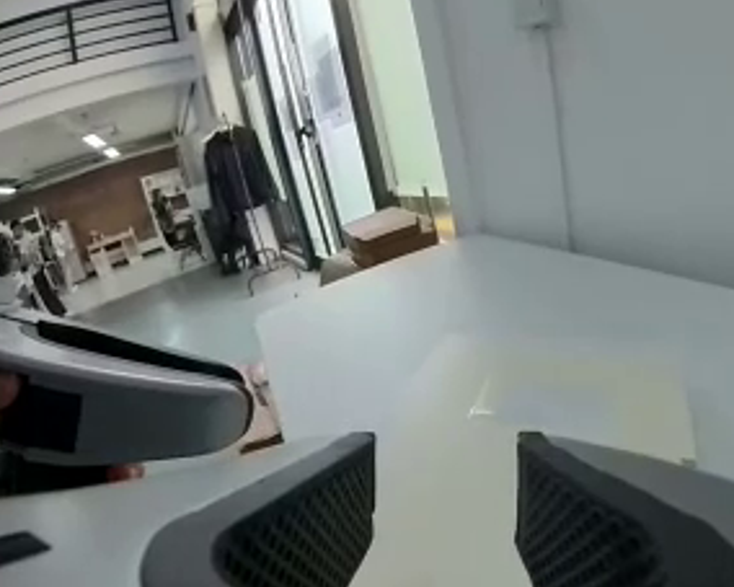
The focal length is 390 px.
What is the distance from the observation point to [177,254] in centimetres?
527.0

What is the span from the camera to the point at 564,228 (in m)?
0.757

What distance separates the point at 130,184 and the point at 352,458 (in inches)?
244.13

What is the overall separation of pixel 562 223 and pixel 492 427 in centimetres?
59.5

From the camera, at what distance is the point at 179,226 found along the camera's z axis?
523.3cm

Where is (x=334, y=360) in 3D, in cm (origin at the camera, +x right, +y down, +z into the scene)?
(-4.9, 10.1, 59.2)

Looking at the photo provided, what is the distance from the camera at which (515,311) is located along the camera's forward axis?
576mm

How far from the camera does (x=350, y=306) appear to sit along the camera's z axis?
2.531ft

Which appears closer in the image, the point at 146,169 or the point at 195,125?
the point at 195,125

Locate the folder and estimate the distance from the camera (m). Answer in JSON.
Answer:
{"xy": [572, 409], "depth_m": 0.294}

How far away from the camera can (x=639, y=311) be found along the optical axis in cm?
46.2

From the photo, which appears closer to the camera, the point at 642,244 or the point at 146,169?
the point at 642,244

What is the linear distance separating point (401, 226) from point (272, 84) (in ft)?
7.961

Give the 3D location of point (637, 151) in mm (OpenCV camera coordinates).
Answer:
(462, -239, 543)

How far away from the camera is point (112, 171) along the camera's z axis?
4.988 meters

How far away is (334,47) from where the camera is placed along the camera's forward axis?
6.026 feet

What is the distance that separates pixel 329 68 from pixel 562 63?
5.580 ft

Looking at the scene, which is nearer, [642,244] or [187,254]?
[642,244]
